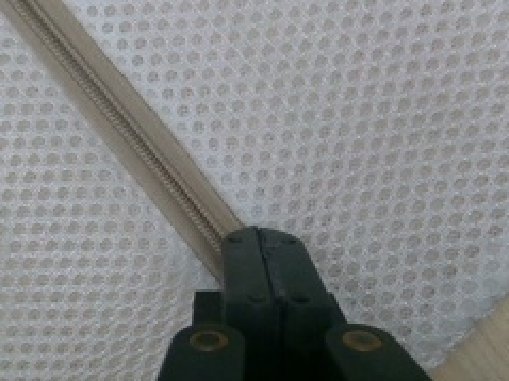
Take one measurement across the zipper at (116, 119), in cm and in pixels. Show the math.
Real size ~ 1.5 cm
Endpoints: (98, 134), (143, 98)
Size in the image = sqrt((143 - 98)**2 + (134 - 98)**2) = 58 px
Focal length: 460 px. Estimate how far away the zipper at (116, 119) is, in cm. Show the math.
Depth = focal length * real size / size in the image = 460 * 1.5 / 58 = 11.9 cm
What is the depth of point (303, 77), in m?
0.114
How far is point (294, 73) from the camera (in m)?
0.114
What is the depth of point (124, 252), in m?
0.118
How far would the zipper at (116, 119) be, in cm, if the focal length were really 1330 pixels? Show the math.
Depth = focal length * real size / size in the image = 1330 * 1.5 / 58 = 34.4 cm
